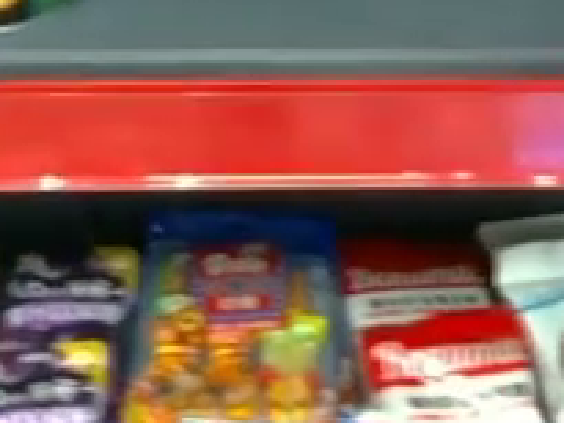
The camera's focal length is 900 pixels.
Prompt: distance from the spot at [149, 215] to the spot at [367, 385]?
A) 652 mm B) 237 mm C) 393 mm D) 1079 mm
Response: B)

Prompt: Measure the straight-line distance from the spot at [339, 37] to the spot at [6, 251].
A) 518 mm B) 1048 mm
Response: A)

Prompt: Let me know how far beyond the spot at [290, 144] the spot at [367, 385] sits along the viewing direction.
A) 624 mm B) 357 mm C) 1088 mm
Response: B)

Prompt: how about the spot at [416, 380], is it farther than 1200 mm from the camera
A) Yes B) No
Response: B)

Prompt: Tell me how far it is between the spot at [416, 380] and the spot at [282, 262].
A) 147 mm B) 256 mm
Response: A)

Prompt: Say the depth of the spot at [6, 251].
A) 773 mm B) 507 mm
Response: A)

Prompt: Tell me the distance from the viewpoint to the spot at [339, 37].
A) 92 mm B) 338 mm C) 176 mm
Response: B)

